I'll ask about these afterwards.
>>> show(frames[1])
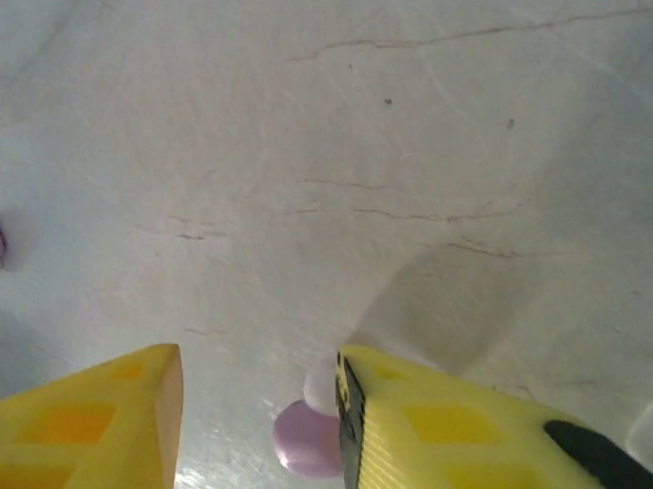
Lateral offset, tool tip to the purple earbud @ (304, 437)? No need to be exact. 1 centimetre right.
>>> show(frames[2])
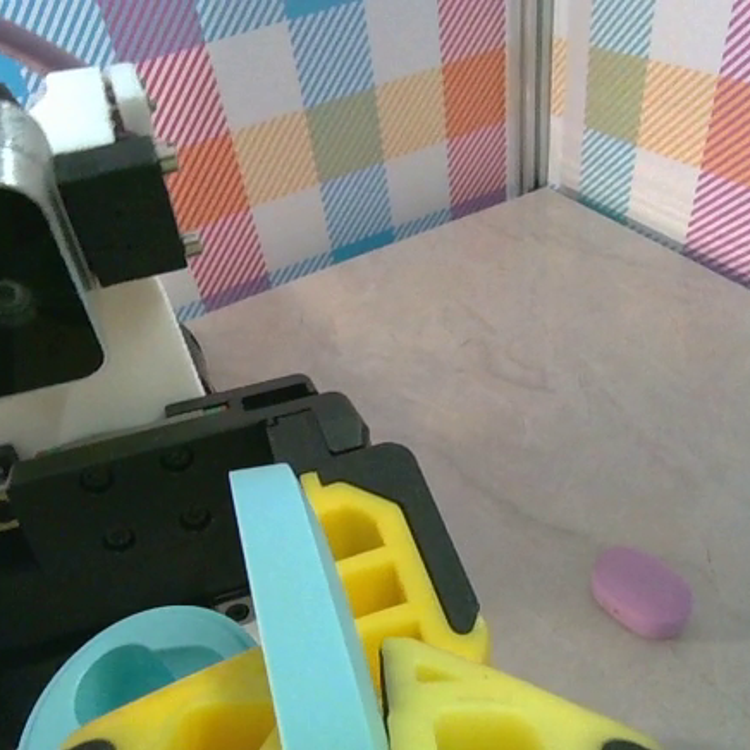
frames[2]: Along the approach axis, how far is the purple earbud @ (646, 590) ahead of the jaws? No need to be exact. About 24 centimetres.
